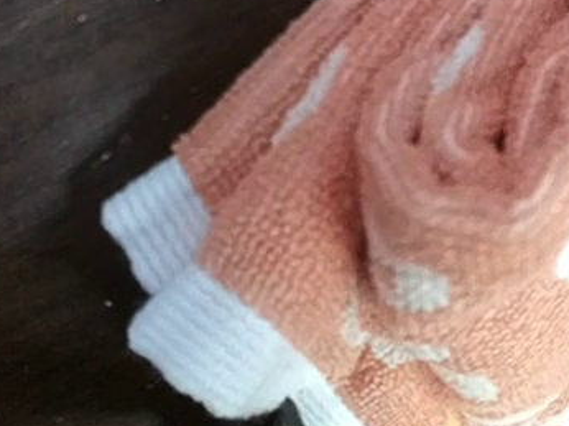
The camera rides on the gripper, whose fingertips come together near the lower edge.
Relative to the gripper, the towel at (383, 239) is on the right.
